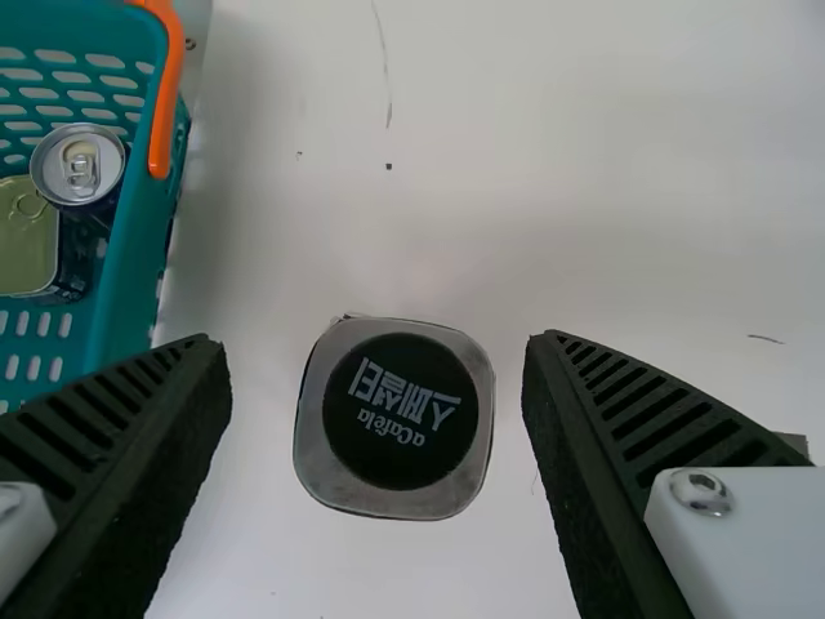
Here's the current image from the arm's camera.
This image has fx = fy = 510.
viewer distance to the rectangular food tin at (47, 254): 38.7 centimeters.
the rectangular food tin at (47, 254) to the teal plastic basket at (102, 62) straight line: 15.4 centimeters.
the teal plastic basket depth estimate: 33.5 centimeters.
